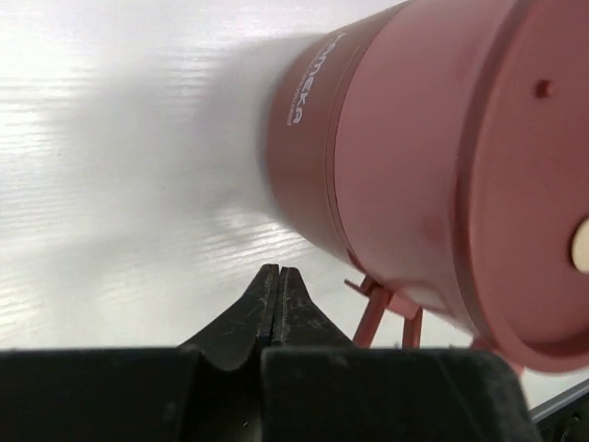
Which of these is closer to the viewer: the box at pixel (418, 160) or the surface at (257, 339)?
surface at (257, 339)
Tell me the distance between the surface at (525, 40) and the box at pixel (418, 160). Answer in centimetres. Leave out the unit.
3.9
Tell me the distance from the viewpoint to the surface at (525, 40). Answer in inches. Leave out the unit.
4.0
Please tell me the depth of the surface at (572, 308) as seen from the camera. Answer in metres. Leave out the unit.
0.149
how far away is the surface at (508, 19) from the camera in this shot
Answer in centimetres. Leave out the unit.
10.3
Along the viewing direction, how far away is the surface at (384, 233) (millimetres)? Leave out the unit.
141
